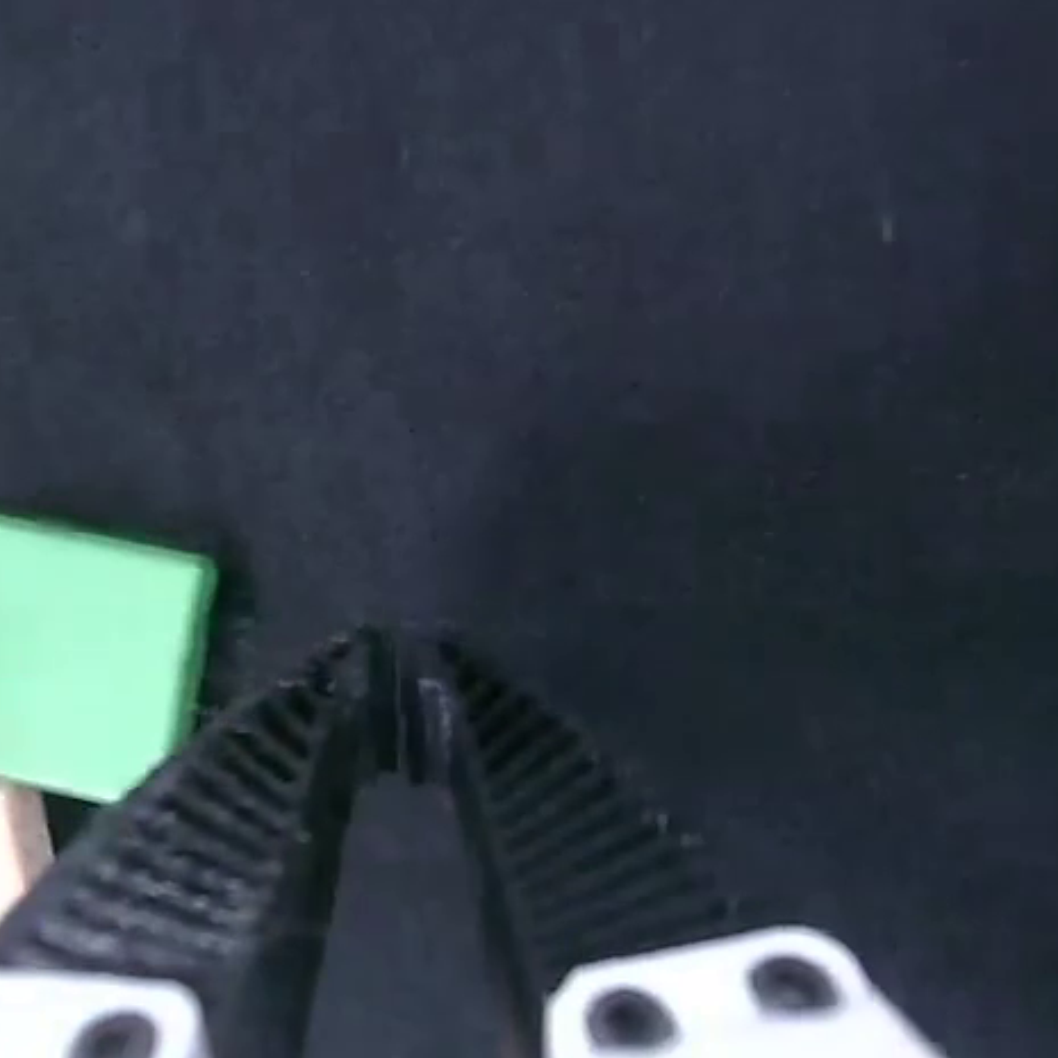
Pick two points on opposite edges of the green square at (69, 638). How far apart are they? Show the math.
True size: about 3.6 cm
Opposite edges: (44, 787), (88, 534)
Size in the image = sqrt((88 - 44)^2 + (787 - 534)^2) = 257 px
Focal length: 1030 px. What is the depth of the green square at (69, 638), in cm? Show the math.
Distance = focal length * true size / size in the image = 1030 * 3.6 / 257 = 14.4 cm
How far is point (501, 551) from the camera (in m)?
0.143
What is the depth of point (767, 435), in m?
0.139
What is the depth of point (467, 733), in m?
0.109
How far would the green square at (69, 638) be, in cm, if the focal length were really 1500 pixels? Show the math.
Distance = focal length * true size / size in the image = 1500 * 3.6 / 257 = 21.0 cm
